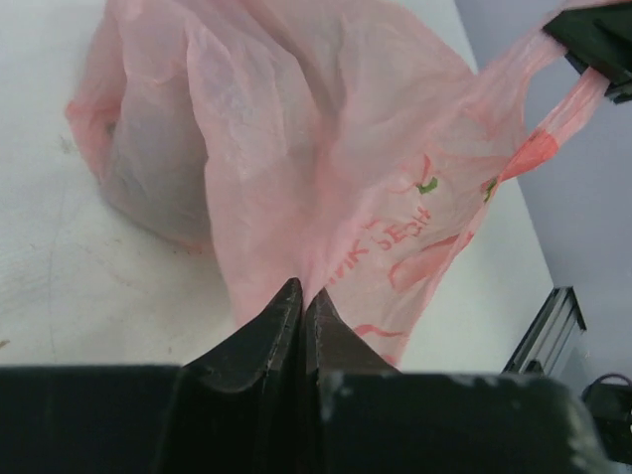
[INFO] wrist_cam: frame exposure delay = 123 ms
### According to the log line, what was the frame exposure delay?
123 ms

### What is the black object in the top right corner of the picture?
Another gripper's tip

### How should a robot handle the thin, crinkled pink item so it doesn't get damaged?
Pinch it gently and move it slowly so the thin material doesn't tear.

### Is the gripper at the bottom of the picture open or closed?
Closed

### how far forward along the gripper's pointing direction is the pink plastic bag at (319, 145) relative to the finger tips
Tell me briefly.
118 millimeters ahead.

